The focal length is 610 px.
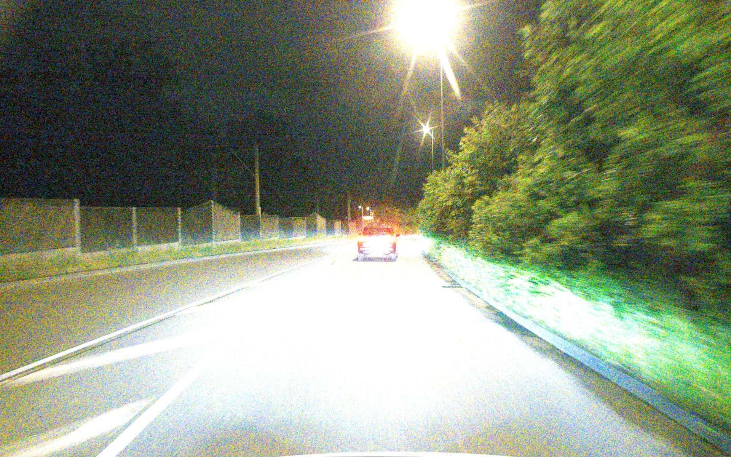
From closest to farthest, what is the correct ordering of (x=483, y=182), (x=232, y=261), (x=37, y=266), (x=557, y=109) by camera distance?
1. (x=557, y=109)
2. (x=37, y=266)
3. (x=483, y=182)
4. (x=232, y=261)

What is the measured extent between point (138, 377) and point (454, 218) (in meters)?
19.0

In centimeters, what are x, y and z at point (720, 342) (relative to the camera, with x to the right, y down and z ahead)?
(258, 83, 455)

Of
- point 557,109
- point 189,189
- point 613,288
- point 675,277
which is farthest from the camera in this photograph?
point 189,189

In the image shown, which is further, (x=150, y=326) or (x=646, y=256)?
(x=150, y=326)

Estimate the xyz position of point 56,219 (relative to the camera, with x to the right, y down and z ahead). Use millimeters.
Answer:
(-9782, -150, 19075)

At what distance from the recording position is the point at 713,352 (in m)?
4.78

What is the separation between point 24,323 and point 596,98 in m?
9.36

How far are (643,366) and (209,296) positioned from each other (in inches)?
401

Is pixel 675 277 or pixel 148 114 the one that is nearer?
pixel 675 277

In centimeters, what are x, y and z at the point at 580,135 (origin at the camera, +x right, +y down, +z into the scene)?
(355, -145, 1044)

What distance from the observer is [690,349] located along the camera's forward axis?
4978 millimetres

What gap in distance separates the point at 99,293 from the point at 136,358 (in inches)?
327

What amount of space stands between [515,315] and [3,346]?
7.68 metres

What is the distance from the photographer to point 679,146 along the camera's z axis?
189 inches

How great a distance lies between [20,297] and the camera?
1400 centimetres

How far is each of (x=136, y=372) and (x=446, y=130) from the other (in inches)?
982

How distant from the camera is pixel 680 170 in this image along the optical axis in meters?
6.10

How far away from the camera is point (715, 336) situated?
4.69 meters

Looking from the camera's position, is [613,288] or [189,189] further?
[189,189]

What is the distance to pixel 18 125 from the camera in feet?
176

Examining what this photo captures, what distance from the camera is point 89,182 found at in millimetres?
47624

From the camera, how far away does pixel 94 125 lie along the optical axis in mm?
73996
